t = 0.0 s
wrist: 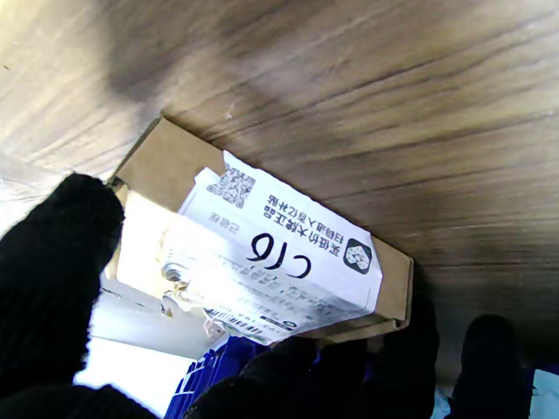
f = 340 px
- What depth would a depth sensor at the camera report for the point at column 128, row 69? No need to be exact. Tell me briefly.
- It's about 11 cm away.
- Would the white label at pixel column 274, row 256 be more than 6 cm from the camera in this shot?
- Yes
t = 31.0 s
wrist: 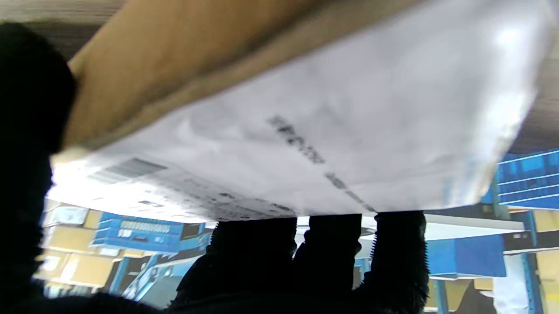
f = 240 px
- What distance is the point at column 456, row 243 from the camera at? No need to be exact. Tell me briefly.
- Close to 45 cm.
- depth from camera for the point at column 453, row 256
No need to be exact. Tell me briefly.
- Approximately 44 cm.
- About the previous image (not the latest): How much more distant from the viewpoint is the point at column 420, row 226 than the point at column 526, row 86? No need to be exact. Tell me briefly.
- That's about 5 cm.
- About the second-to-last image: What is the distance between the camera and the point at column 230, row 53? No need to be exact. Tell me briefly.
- It's roughly 9 cm from the lens.
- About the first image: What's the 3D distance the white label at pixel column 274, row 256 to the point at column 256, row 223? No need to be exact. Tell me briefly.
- About 1 cm.
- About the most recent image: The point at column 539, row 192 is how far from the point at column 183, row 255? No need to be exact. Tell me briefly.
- Straight line: 72 cm.
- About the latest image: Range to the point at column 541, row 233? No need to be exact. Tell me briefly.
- It's roughly 44 cm from the lens.
